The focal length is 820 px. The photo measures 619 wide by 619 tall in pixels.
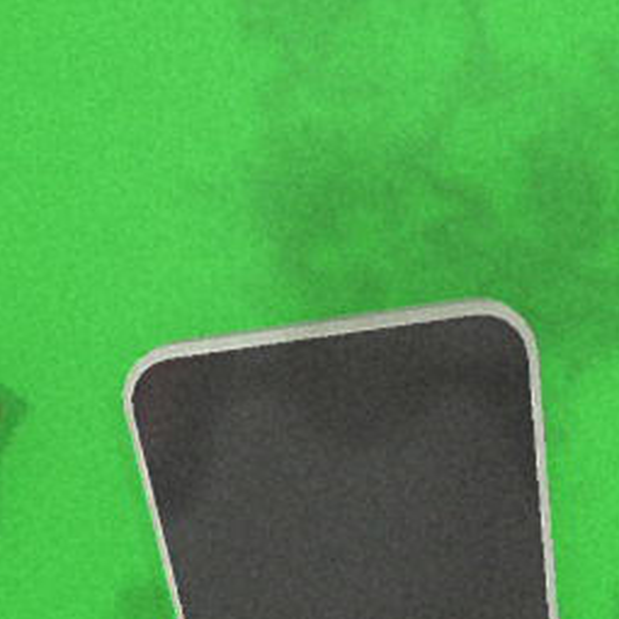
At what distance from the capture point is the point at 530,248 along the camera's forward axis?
15.0 centimetres

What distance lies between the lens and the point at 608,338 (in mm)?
152

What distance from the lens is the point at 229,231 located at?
15.3 cm

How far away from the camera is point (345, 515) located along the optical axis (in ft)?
0.501

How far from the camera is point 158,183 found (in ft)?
0.500

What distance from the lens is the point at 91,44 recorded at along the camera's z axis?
0.149 metres

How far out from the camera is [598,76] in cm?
14.5
